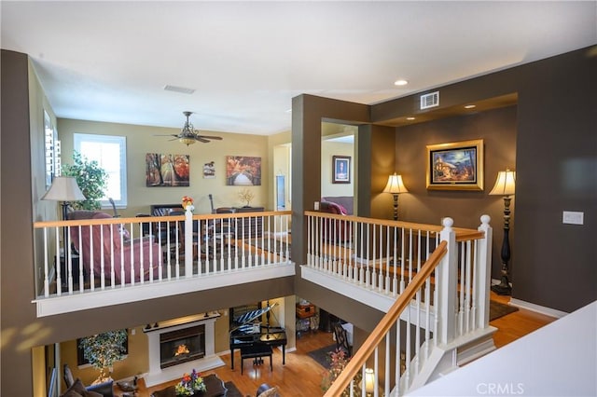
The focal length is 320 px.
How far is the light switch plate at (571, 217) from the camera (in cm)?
321.9
